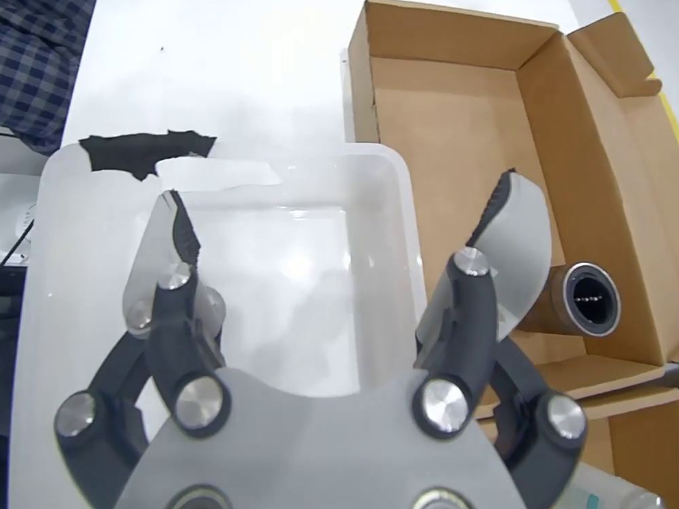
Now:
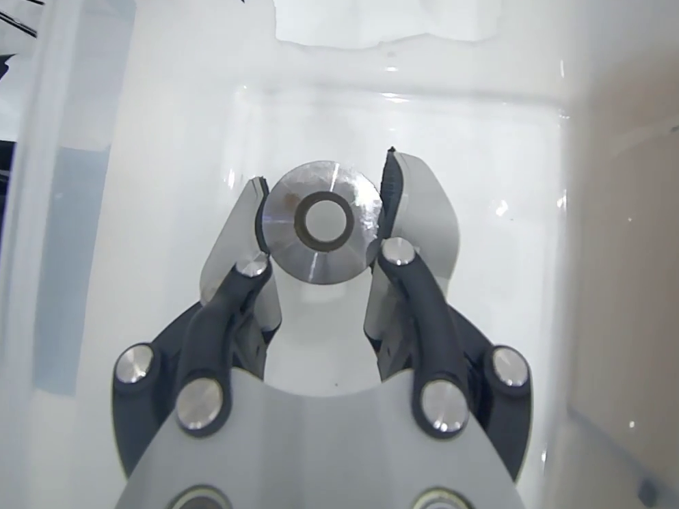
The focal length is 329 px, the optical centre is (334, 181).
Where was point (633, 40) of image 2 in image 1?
[349, 178]
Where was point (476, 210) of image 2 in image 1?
[300, 274]
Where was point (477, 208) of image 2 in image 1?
[300, 273]
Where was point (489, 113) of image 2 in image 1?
[302, 214]
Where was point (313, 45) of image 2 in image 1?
[184, 191]
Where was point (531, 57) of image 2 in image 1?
[309, 187]
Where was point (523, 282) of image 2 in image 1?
[333, 314]
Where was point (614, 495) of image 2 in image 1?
hidden
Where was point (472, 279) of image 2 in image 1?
[301, 318]
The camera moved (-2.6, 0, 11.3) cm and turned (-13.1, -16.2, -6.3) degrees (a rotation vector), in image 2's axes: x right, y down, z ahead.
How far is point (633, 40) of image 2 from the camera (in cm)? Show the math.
Match in image 1: (349, 178)
Lens distortion: too large to triangulate
Estimated depth ≈ 10.6 cm
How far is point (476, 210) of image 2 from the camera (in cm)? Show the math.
Match in image 1: (300, 274)
Lens distortion: small
Without the rotation = (300, 274) rotated by (13.1, 16.2, 6.3) degrees = (388, 197)
Disparity in x = 388 − 476 = -88 px
Pixels from centre = 388 − 334 = 54 px
Depth = (focal length × move right − pixels from centre × move ahead) ÷ disparity = (329 × (-2.6) − 54 × 11.3) ÷ (-88) = (-855.4 − 610.2) ÷ (-88) = -1465.6 ÷ (-88) = 16.7 cm
